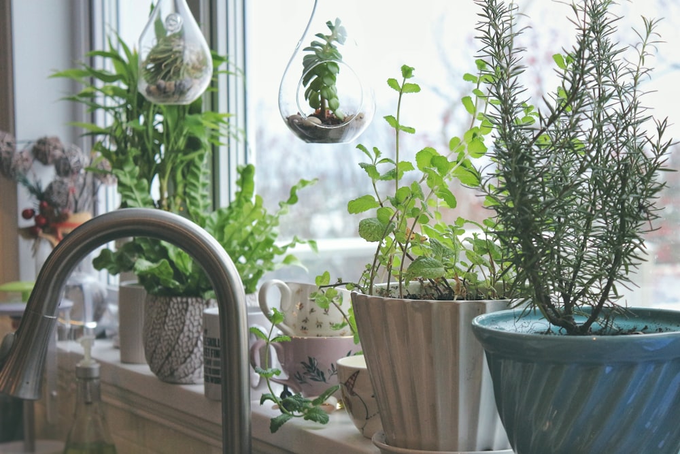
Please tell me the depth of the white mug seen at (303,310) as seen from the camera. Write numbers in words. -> One hundred thirty-six centimetres
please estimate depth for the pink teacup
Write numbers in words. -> One hundred thirty-two centimetres
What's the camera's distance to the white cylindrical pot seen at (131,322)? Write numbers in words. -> One hundred sixty-nine centimetres
